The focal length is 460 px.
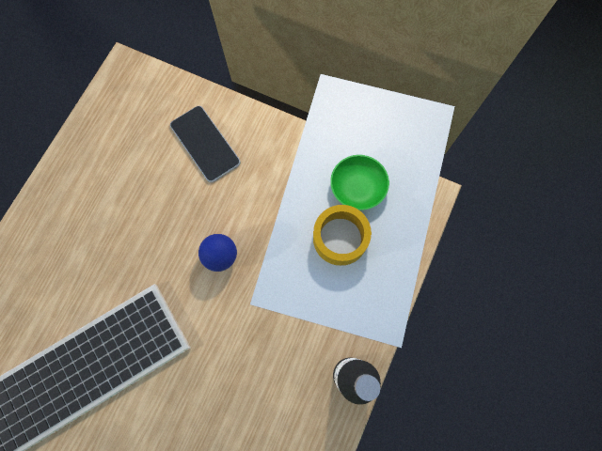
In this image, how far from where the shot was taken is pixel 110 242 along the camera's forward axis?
849 millimetres

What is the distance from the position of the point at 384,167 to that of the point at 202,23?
1193 millimetres

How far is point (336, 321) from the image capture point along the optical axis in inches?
31.81

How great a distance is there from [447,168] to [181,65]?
1.013 m

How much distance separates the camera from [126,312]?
31.62 inches

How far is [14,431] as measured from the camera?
75.4 cm

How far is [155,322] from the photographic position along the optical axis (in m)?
0.795

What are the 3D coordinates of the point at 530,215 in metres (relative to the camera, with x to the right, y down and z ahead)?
(0.755, -0.032, 1.510)

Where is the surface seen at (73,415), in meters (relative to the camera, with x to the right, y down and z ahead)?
(-0.376, 0.315, 0.762)

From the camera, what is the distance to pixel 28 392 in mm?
769

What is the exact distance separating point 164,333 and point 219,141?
37.0 centimetres

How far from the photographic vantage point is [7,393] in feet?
2.528

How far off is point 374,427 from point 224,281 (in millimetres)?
804

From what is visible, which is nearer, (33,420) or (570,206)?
(33,420)

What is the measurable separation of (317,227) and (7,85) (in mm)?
1468

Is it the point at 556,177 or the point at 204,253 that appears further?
the point at 556,177

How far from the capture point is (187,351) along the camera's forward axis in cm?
79.9

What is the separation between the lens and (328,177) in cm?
87.6

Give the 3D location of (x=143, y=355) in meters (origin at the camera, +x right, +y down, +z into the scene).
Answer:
(-0.268, 0.221, 0.782)

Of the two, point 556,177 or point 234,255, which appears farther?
point 556,177

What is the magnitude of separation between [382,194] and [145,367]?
51.4cm
